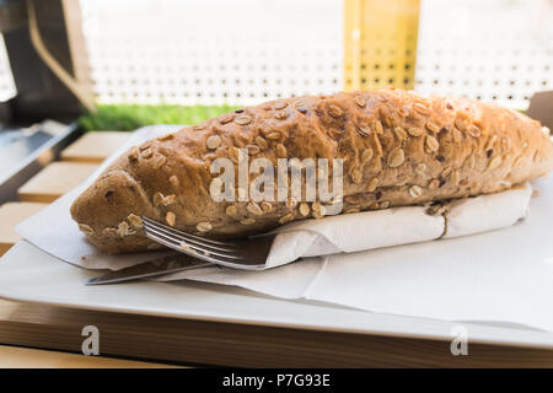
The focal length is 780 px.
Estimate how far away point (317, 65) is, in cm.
66.4
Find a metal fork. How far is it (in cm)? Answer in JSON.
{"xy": [214, 248], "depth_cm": 44.6}
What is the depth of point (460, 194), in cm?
48.6
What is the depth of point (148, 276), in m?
0.441
